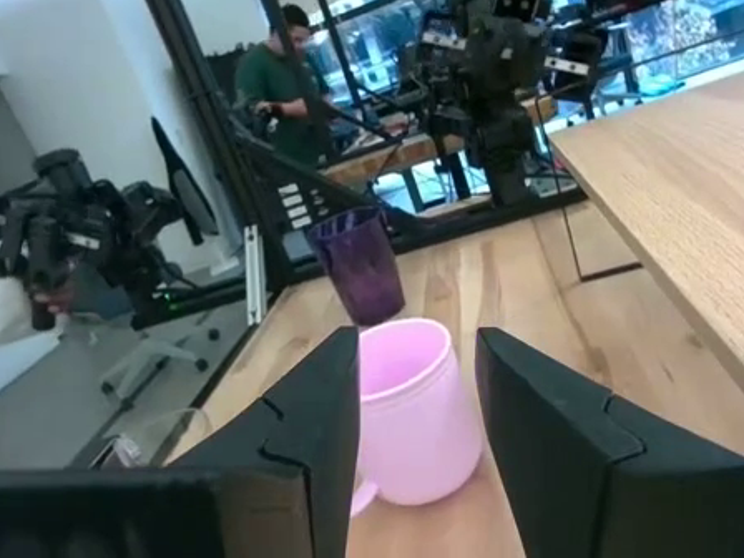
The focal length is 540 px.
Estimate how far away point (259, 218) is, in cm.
79.9
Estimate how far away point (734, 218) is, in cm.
21.3
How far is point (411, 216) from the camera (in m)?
0.775
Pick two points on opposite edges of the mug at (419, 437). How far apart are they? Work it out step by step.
Physical span ≈ 11.4 cm
Edge pixels: (417, 504), (424, 318)
Span in the image = √((424 - 417)² + (504 - 318)²) = 186 px
